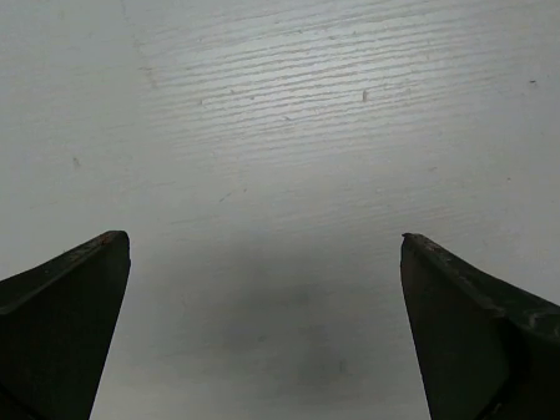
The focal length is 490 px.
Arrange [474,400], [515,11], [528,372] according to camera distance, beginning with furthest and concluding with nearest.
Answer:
[515,11] → [474,400] → [528,372]

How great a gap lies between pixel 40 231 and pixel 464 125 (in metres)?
0.25

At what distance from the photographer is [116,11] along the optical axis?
0.877 feet

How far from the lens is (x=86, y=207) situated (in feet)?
0.92

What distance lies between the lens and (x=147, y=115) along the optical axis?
0.27 metres

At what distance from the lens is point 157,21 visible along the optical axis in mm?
267

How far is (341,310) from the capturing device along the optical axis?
27.8 cm

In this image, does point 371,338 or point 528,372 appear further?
point 371,338

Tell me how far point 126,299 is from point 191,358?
5.0 cm

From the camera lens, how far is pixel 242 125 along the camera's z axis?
270 mm

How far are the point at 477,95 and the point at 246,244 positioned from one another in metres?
0.15

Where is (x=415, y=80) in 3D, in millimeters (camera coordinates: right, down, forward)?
(74, -70, 262)

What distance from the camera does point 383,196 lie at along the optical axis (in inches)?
10.61

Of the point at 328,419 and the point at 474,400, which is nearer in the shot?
the point at 474,400

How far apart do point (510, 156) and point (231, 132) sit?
0.15 meters

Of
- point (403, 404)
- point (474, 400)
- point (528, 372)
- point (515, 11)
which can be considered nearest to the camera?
point (528, 372)

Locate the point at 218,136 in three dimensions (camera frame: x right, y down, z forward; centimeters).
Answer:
(-3.4, -4.1, 27.1)

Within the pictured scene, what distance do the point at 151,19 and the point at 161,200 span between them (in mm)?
101

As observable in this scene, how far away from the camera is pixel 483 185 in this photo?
0.27 meters

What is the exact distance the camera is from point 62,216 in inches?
11.09

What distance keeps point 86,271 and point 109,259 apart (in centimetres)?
1.5

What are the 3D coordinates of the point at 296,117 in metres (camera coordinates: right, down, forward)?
(0.009, -0.051, 0.268)

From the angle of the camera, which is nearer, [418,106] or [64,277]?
[64,277]
